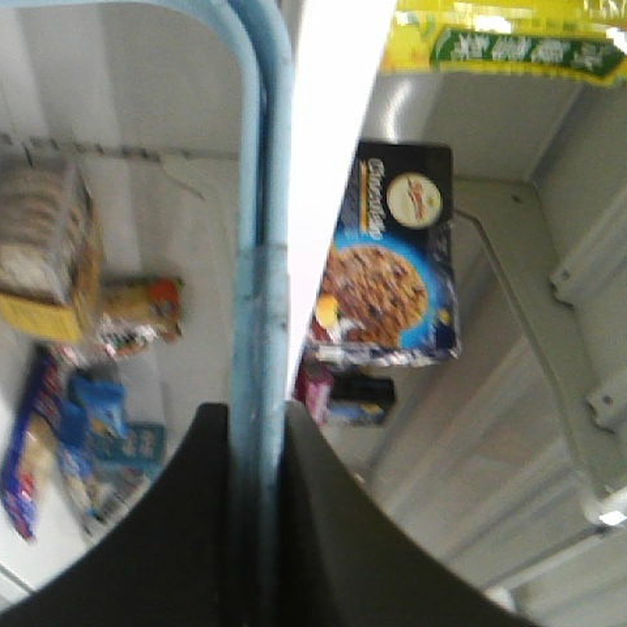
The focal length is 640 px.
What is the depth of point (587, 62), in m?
0.312
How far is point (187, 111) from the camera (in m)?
0.653
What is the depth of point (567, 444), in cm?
55.3
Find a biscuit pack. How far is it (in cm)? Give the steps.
Position in the image: (384, 310)
Edges: (384, 144), (384, 365)
Span in pixels = 365 − 144 = 221 px
Real span ≈ 16.5 cm
Distance from the camera = focal length × real span ÷ span in pixels = 640 × 16.5 ÷ 221 = 47.8 cm
